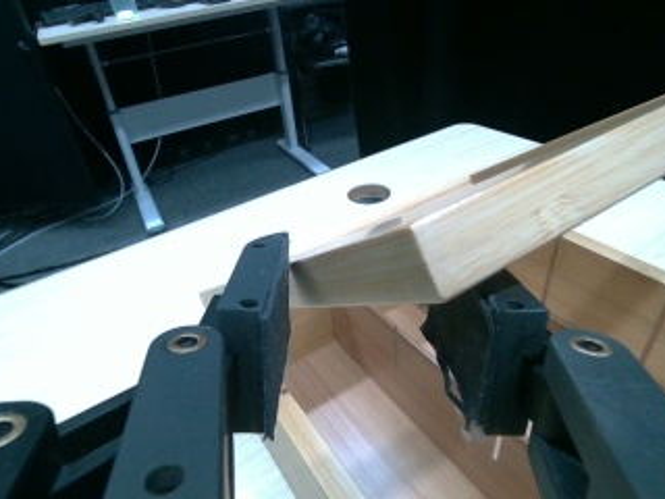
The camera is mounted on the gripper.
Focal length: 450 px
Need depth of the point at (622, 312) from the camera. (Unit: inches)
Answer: 10.8
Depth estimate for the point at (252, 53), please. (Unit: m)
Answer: 2.022
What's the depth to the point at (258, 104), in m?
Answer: 2.155
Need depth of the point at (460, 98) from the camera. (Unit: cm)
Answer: 141.5
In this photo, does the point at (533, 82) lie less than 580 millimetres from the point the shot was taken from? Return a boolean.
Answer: false
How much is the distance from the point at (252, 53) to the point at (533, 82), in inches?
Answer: 52.3
